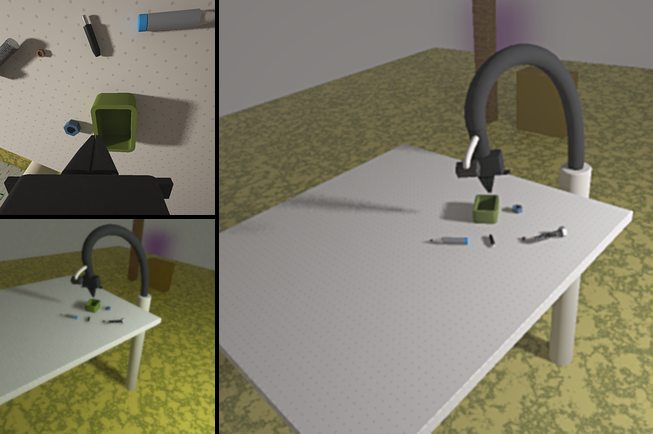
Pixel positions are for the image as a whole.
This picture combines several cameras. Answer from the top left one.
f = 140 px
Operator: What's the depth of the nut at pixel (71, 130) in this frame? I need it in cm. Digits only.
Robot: 26.2
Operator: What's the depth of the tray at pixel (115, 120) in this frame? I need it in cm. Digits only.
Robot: 24.1
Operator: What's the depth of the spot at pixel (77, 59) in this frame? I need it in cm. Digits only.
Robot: 19.7
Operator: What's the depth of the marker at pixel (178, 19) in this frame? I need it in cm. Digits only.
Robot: 14.5
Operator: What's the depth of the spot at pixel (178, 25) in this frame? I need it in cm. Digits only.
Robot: 14.9
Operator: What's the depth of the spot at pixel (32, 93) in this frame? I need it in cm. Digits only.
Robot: 23.6
